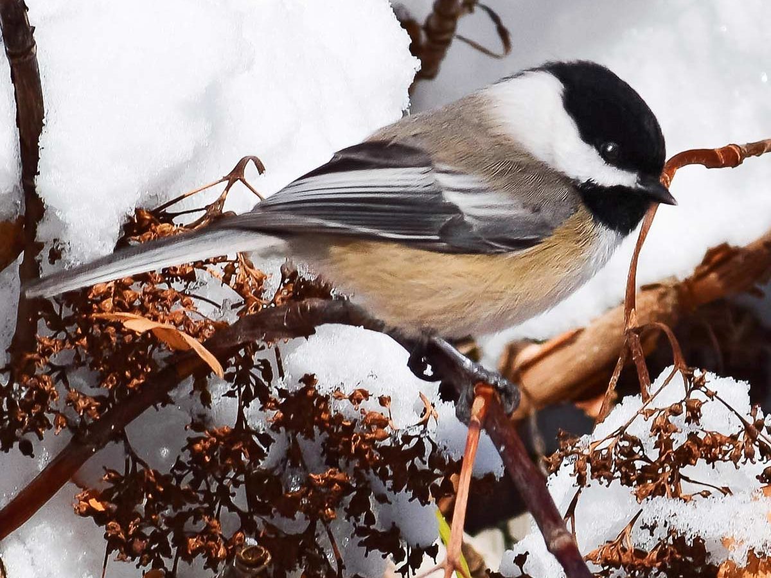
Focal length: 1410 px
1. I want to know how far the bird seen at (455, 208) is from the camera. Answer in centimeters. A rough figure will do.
28 cm.
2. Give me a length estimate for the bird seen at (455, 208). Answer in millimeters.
128 mm.
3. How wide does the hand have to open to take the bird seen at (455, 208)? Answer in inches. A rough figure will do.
2 in.
